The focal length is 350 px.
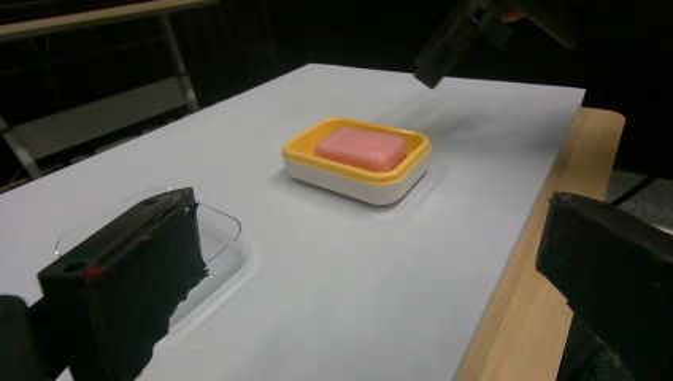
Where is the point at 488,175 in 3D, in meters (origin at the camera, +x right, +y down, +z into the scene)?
(0.145, -0.015, 0.329)

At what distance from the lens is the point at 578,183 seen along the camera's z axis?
311 mm

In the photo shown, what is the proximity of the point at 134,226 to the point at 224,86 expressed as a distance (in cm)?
214.8

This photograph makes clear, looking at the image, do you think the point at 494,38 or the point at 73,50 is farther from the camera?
the point at 73,50

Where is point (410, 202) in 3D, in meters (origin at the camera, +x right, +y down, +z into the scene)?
(0.065, 0.010, 0.307)

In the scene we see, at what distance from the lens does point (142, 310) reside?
0.066 meters

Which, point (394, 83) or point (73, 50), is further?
point (73, 50)

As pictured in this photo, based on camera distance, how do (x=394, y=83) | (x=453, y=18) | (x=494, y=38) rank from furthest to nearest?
(x=394, y=83) → (x=453, y=18) → (x=494, y=38)

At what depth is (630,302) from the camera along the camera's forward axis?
6.5 cm

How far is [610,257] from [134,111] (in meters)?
1.905

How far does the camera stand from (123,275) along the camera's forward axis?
0.060m

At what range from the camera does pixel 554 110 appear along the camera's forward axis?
43.5 cm

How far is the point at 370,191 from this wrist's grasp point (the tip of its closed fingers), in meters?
0.180

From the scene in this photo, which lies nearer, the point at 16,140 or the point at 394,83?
the point at 394,83

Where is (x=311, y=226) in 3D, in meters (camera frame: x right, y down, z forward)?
(-0.021, 0.030, 0.293)

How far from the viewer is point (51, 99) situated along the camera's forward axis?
5.132ft

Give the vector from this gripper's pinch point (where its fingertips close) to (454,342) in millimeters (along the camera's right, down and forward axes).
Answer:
(58, 79, 82)

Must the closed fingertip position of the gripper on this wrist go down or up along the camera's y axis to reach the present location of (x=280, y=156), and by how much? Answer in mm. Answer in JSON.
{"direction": "up", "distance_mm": 48}

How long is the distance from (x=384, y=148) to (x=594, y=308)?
0.802 feet

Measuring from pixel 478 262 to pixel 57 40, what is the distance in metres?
1.963

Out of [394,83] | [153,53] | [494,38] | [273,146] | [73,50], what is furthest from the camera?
[153,53]

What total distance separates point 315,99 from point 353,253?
0.353 meters

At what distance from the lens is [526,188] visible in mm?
308

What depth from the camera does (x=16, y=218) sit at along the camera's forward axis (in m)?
0.352

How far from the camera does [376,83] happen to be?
0.594 metres

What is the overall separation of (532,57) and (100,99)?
1857 millimetres

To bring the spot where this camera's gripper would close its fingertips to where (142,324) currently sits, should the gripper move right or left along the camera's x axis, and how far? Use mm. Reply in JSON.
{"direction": "left", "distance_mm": 47}
